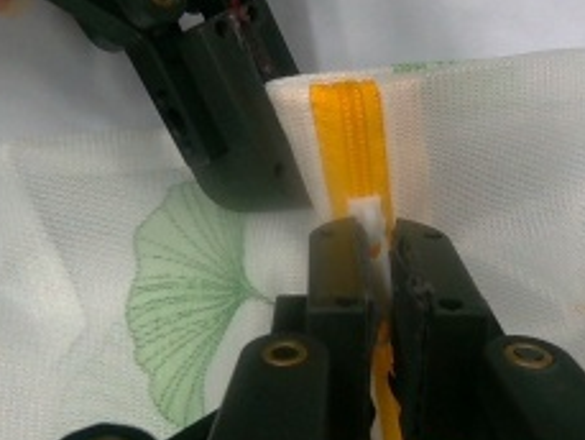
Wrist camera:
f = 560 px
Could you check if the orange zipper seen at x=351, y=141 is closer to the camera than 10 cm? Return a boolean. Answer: True
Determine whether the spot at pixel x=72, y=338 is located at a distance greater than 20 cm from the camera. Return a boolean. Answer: False
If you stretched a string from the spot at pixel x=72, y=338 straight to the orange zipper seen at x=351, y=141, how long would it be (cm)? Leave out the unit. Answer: 6.4
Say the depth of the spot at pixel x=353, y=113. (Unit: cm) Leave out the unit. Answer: 8.5
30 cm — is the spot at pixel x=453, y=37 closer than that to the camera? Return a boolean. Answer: True
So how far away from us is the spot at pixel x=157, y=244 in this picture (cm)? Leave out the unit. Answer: 10.8
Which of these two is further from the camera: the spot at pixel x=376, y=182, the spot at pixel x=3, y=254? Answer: spot at pixel x=3, y=254
